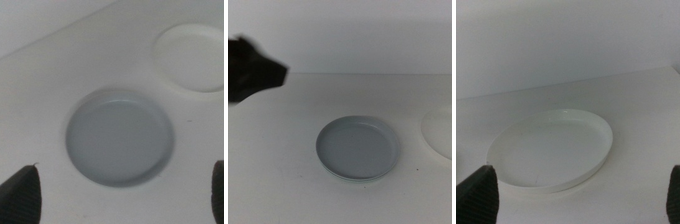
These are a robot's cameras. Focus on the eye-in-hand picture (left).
The physical width of the pale grey bowl @ (119, 137) comes out to 7.5 in.
distance from the pale grey bowl @ (119, 137) to the white bowl @ (198, 57) is roughly 10.1 in
The estimated depth of the pale grey bowl @ (119, 137) from the camera is 19.7 in.
